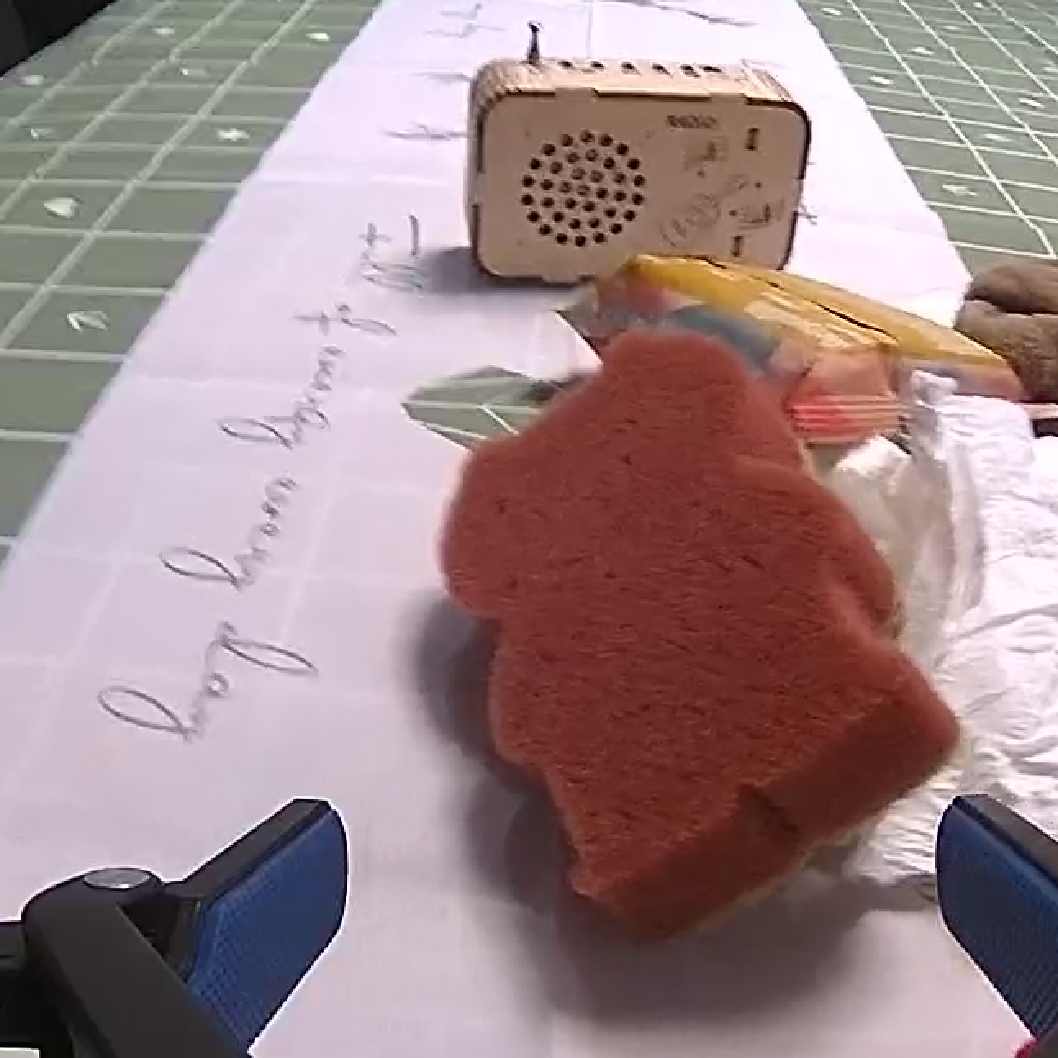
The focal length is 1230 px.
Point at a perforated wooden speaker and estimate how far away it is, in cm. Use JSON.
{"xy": [593, 161], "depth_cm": 40.4}
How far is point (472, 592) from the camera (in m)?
0.249
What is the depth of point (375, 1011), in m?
0.199
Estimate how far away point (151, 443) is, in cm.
32.8
